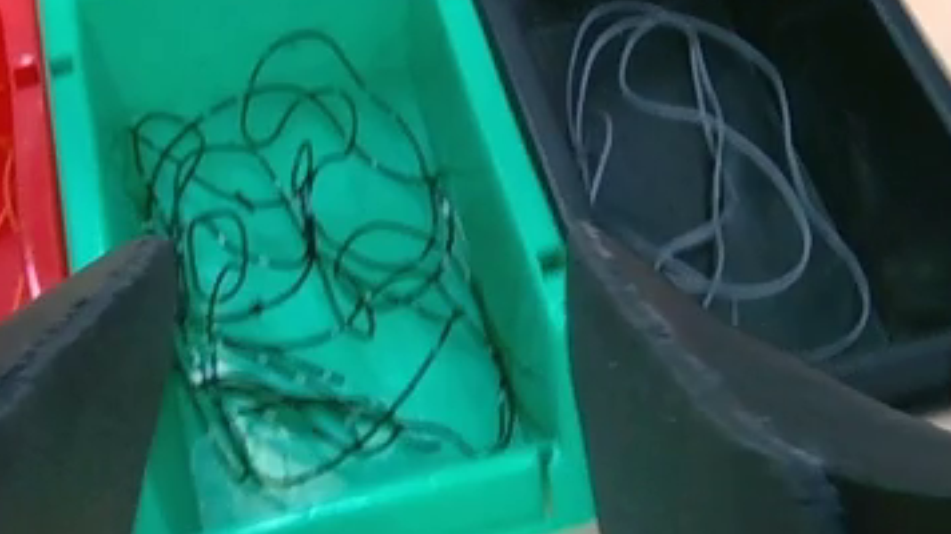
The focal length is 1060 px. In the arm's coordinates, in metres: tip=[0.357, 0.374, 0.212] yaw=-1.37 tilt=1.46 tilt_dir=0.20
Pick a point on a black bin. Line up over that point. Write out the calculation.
Black bin: at (733, 97)
Spot straight below the gripper: (380, 501)
Error right in the picture ≈ 0.123 m
Error up in the picture ≈ 0.144 m
Picture right, in the arm's axes = (cos(yaw), sin(yaw)) = (cos(-1.37), sin(-1.37)) = (0.199, -0.980)
Picture up, in the arm's axes = (-sin(yaw), cos(yaw)) = (0.980, 0.199)
Move = error right × picture right + error up × picture up = 0.123 × (0.199, -0.980) + 0.144 × (0.980, 0.199) = (0.166, -0.092) m
New position = tip + move = (0.357, 0.374) + (0.166, -0.092) = (0.523, 0.282) m
Length of the move = √(0.166² + (-0.092)²) = 0.190 m
Lined up before the move (within 0.02 m)? 0.190 ≥ 0.02, so no
